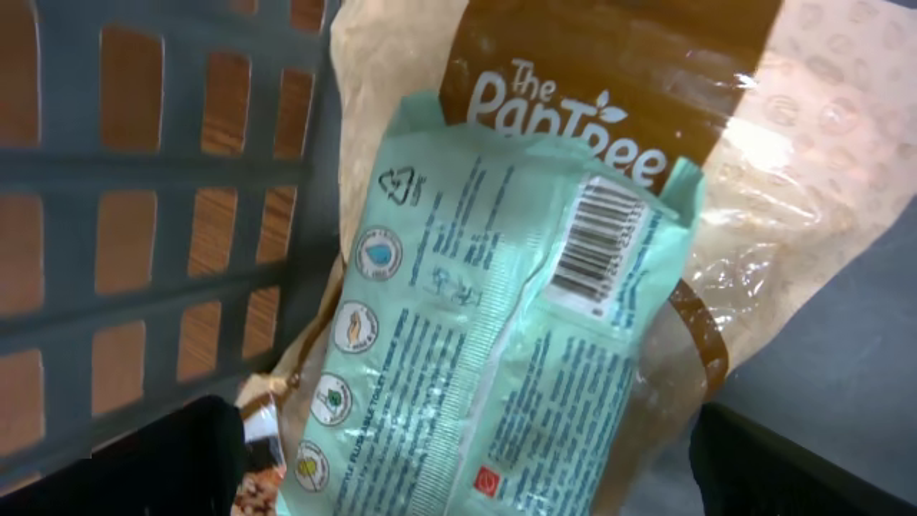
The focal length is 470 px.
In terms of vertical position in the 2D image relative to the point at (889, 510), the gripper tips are further up.
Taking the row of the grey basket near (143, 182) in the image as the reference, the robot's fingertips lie below it.
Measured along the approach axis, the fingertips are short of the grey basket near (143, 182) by 3.6 centimeters.
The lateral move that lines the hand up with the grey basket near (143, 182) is 7.4 centimeters left.
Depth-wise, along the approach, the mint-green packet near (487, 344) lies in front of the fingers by 1.5 centimeters.
